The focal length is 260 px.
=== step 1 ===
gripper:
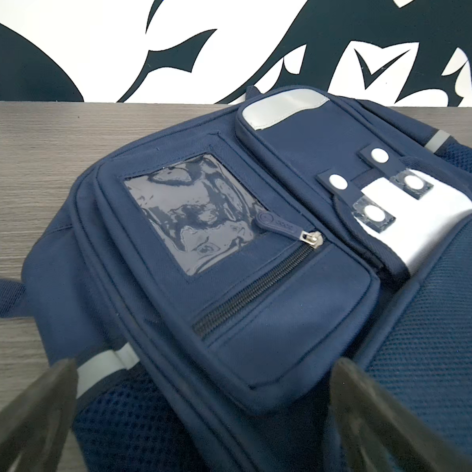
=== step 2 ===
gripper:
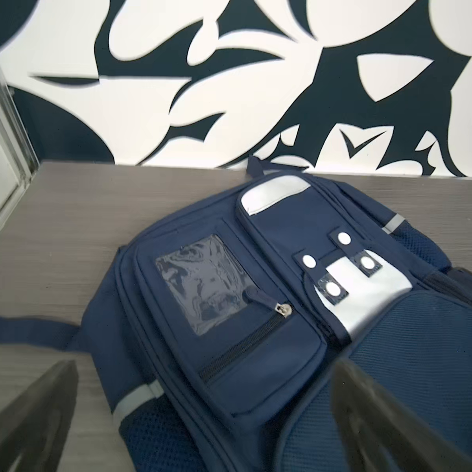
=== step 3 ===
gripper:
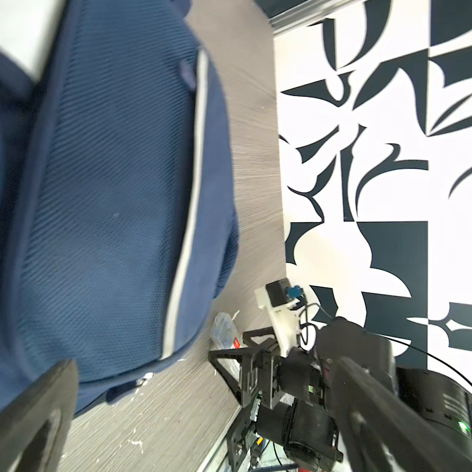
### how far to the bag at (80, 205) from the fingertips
95 millimeters

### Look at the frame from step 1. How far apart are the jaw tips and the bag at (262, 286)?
62 millimeters

